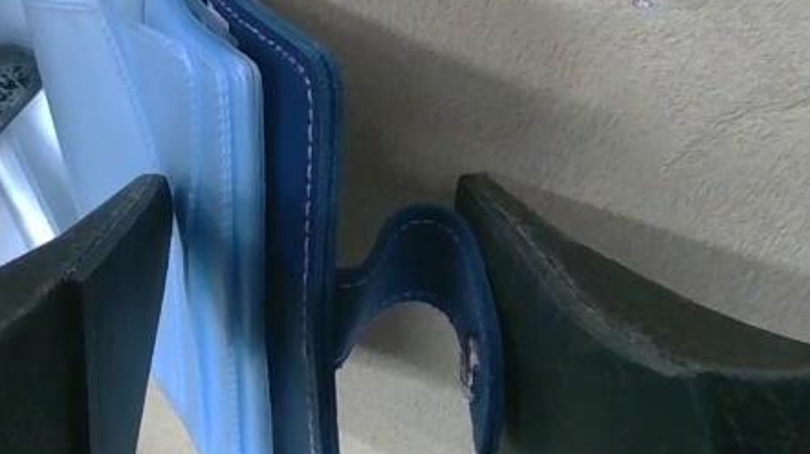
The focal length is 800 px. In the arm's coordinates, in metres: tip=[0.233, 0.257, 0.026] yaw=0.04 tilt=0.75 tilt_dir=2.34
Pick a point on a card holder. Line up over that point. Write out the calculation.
Card holder: pixel (422, 268)
Where the gripper would land: (312, 189)
Gap right in the image ~ 0.021 m
Gap up in the image ~ -0.014 m
Image right, in the arm's axes = (cos(yaw), sin(yaw)) = (cos(0.04), sin(0.04)) = (0.999, 0.040)
Image up, in the arm's axes = (-sin(yaw), cos(yaw)) = (-0.040, 0.999)
Move = gap right * image right + gap up * image up = 0.021 * (0.999, 0.040) + (-0.014) * (-0.040, 0.999) = (0.022, -0.013) m
Target = tip + move = (0.233, 0.257) + (0.022, -0.013) = (0.255, 0.244) m
Length of the move = sqrt(0.022**2 + (-0.013)**2) = 0.026 m
Lined up before moving (within 0.02 m)? 0.026 >= 0.02, so no
